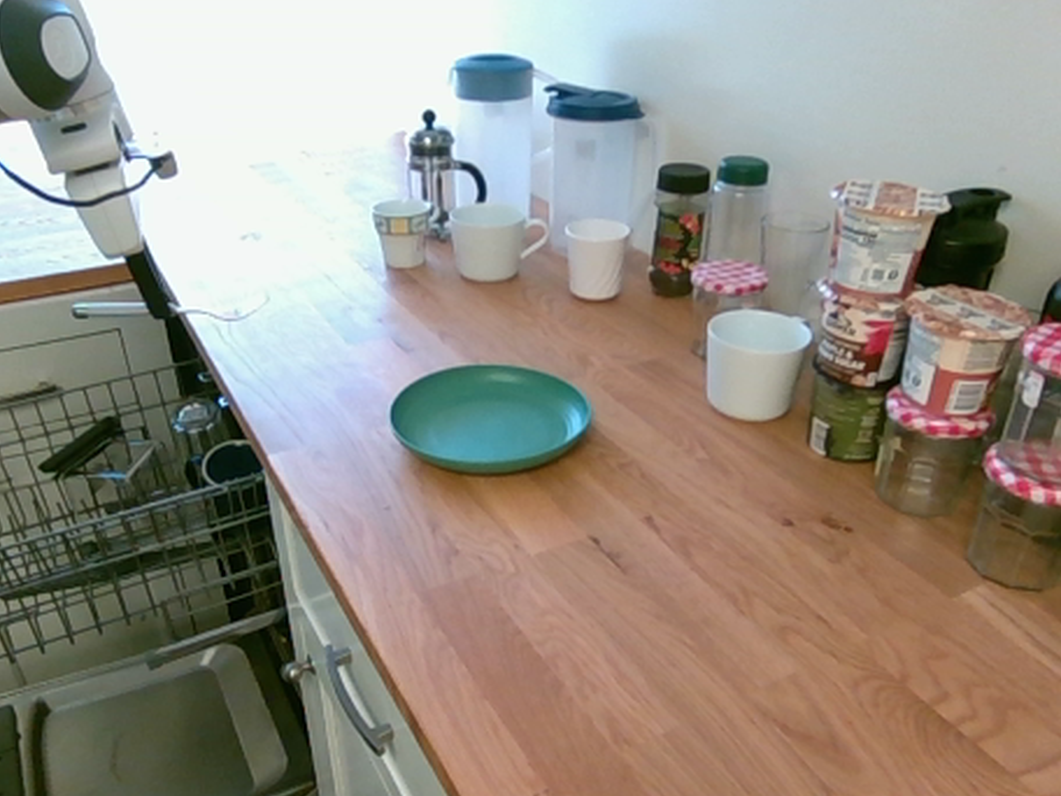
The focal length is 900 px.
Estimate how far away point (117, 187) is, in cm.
79.7
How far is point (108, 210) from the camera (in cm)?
80.1
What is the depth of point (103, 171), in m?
0.80
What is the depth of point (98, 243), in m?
0.81
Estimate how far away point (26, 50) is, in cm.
69.3
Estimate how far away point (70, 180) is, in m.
0.79
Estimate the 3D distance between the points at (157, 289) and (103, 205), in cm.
14.3
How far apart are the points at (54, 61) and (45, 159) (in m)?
0.09
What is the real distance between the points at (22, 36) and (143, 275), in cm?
26.5
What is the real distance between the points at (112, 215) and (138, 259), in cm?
10.4
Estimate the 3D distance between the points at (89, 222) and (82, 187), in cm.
3.0
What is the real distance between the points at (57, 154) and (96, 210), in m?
0.05
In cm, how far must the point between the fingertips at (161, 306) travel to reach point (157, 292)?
2.5
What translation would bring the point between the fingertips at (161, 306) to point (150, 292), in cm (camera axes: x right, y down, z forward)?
-0.2, -1.0, -2.5
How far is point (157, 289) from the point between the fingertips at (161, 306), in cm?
2.8
